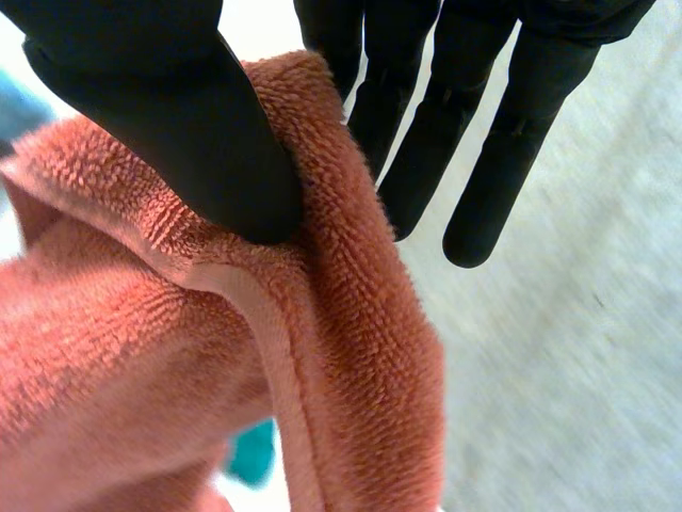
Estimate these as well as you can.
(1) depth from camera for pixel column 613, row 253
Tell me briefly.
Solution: Pixel column 613, row 253 has a depth from the camera of 0.631m.
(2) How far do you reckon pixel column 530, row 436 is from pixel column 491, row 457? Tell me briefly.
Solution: Measured point to point, pixel column 530, row 436 and pixel column 491, row 457 are 0.072m apart.
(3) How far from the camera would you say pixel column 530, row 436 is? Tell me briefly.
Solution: The distance between the lens and pixel column 530, row 436 is 0.653m.
